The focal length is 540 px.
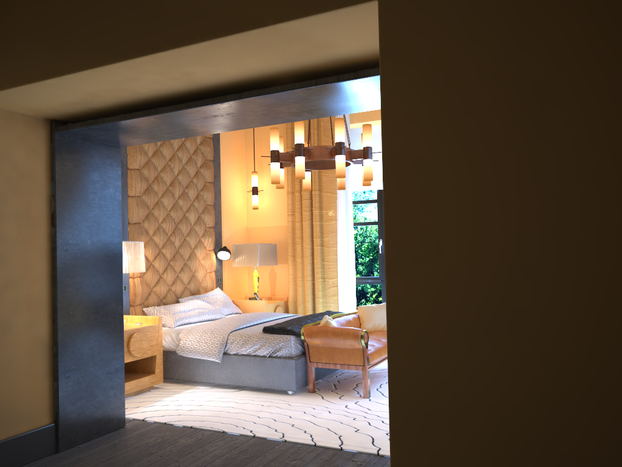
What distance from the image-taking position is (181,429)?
396 centimetres

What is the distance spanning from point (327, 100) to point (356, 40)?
0.61 meters

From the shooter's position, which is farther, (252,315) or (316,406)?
(252,315)

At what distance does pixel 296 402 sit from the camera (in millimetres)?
4592

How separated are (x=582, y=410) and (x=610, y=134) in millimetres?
867

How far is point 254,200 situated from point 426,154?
19.1 feet

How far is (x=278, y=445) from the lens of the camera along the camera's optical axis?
358 cm

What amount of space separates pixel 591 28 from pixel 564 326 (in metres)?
0.94

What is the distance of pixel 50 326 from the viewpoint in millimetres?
3544

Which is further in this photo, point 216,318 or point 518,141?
point 216,318

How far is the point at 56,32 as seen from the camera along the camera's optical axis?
9.09 ft

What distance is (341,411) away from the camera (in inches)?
169

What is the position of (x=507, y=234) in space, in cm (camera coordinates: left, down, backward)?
(-66, -3, -180)

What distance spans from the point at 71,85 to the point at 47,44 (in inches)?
8.9

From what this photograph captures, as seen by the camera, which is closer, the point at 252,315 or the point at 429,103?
the point at 429,103

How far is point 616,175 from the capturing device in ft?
5.45

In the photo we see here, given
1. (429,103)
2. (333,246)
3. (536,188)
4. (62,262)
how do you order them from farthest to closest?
(333,246) > (62,262) > (429,103) > (536,188)

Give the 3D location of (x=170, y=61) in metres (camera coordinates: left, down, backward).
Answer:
(0.67, -0.88, -2.58)

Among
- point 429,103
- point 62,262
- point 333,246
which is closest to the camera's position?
point 429,103

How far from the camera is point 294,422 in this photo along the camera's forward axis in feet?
13.2

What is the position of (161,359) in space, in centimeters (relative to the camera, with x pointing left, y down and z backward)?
(145, 110, -521)

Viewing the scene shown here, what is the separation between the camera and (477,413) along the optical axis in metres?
1.84

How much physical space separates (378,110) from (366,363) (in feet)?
12.1
